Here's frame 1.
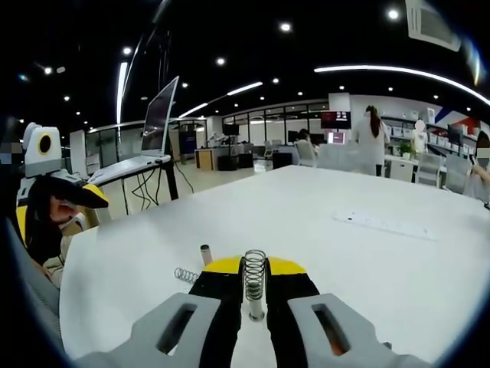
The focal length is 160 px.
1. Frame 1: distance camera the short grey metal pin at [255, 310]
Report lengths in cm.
13 cm
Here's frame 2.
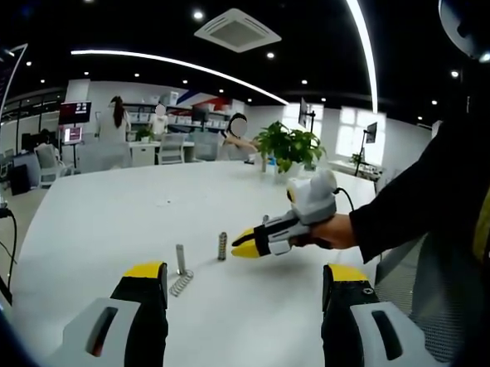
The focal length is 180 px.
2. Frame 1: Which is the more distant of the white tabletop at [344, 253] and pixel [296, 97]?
pixel [296, 97]
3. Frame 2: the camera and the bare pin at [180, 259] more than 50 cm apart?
no
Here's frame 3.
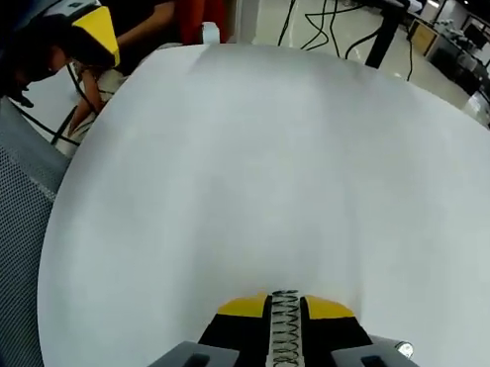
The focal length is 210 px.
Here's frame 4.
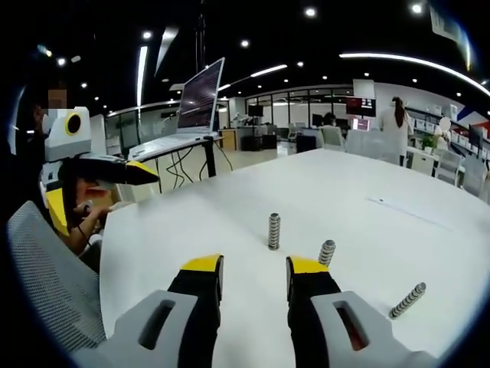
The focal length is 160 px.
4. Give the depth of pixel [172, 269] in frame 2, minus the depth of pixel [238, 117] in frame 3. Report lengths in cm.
6 cm
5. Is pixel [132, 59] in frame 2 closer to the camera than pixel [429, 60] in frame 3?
no
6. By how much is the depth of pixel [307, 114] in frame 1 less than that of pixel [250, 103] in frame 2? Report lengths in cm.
101 cm
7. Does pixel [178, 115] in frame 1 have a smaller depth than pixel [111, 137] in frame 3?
no
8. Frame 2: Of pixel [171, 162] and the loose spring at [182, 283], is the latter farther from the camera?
no
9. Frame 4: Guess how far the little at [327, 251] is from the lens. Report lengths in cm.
16 cm
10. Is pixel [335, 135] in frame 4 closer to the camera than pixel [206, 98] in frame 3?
no
